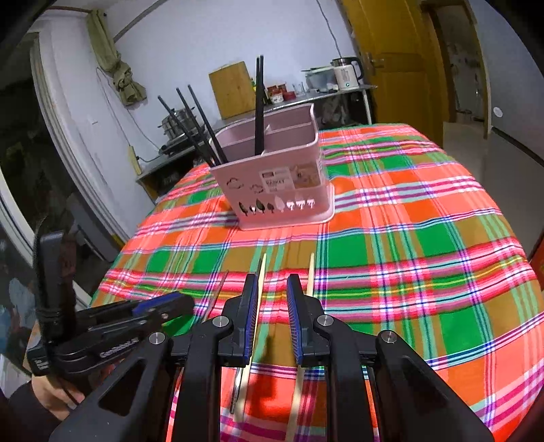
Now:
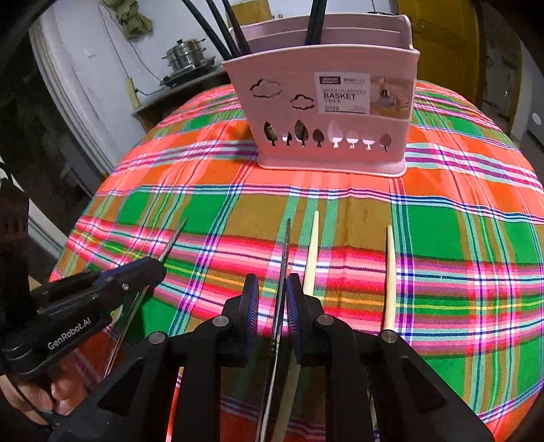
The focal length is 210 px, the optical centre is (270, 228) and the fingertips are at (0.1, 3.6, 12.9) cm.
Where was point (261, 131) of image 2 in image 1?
[238, 207]
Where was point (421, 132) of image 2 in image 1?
[351, 182]
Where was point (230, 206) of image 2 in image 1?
[223, 256]
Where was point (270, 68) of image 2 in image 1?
[234, 172]
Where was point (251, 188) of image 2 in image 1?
[236, 244]
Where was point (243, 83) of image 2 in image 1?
[222, 181]
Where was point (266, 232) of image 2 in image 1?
[244, 269]
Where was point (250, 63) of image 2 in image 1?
[223, 170]
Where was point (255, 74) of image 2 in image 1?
[227, 176]
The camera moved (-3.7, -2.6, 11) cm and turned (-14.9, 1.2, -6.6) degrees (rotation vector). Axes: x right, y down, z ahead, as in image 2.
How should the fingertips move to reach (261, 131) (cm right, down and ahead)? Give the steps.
Same point in image 1: (238, 207)
Lens distortion: small
Corrected for the turn = (238, 207) rotated by (14.9, -1.2, 6.6) degrees = (237, 145)
Disparity in x = 237 − 261 = -24 px
Pixels from centre = 237 − 270 = -33 px
Depth = (focal length × move right − pixels from centre × move ahead) / disparity = (210 × (-3.7) − (-33) × 11) / (-24) = (-777 − (-363)) / (-24) = -414 / (-24) = 17.2 cm
Right of the camera ≈ -0.8 cm
Down from the camera ≈ -8.6 cm
From the fingertips = (right, down, depth) − fingertips = (-0.8, -8.6, 17.2) − (0.1, 3.6, 12.9) = (-0.9, -12.2, 4.3) cm
Between the fingers? no
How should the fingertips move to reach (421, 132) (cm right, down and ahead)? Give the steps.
Same point in image 1: (351, 182)
Lens distortion: too large to triangulate
Depth ≈ 17.8 cm
Right of the camera ≈ 17.5 cm
Down from the camera ≈ -11.1 cm
From the fingertips = (right, down, depth) − fingertips = (17.5, -11.1, 17.8) − (0.1, 3.6, 12.9) = (17.4, -14.7, 4.9) cm
Between the fingers? no
